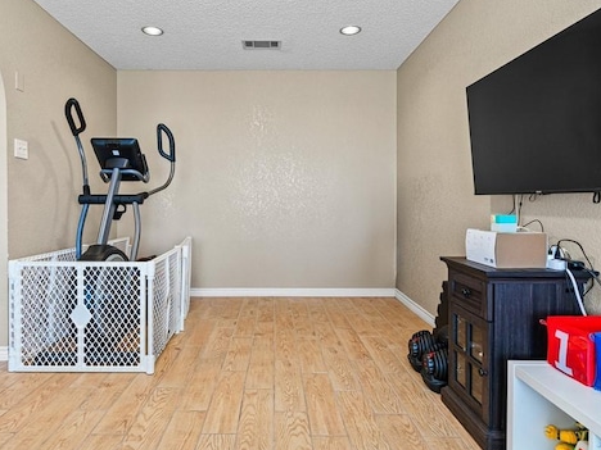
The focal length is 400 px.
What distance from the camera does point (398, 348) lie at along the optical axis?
9.24 ft

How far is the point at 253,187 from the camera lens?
4.21m

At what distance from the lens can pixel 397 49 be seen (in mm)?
3656

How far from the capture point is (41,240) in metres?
2.74

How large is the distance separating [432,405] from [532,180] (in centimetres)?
116

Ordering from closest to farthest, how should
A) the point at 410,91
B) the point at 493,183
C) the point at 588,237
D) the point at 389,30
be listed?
the point at 588,237
the point at 493,183
the point at 389,30
the point at 410,91

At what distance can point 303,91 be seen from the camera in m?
4.19

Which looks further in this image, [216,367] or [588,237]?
[216,367]

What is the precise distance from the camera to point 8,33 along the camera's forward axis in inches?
93.5

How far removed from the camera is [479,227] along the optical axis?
259cm

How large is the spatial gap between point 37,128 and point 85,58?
41.9 inches

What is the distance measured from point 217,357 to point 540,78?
2268 millimetres

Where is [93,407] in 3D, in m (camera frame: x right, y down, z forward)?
(-1.00, 0.88, 1.88)

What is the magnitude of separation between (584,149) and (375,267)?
9.41 feet

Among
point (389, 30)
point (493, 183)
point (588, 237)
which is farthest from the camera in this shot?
point (389, 30)

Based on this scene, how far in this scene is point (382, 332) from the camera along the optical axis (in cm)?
315

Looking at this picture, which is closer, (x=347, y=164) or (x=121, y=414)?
(x=121, y=414)

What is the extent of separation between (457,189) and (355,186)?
4.92 feet

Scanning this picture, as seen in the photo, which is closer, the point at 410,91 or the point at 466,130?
the point at 466,130

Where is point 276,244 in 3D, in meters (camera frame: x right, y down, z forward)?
(-0.26, 0.20, 4.26)

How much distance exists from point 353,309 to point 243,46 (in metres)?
2.59

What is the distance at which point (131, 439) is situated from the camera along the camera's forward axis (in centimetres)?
164

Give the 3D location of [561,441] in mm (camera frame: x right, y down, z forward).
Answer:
(875, 731, 1462)
